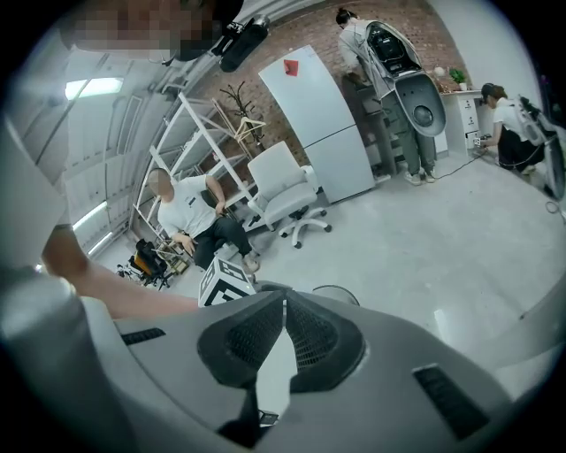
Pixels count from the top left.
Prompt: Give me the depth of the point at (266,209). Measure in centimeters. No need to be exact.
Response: 117 centimeters

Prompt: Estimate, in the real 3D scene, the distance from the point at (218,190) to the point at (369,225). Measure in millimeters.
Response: 1256 millimeters

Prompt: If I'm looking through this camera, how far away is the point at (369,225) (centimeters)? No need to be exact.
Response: 91 centimeters

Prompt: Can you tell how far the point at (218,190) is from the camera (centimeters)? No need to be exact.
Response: 108 centimeters

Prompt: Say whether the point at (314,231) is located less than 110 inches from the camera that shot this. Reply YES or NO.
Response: YES

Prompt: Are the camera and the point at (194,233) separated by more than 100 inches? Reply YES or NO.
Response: NO

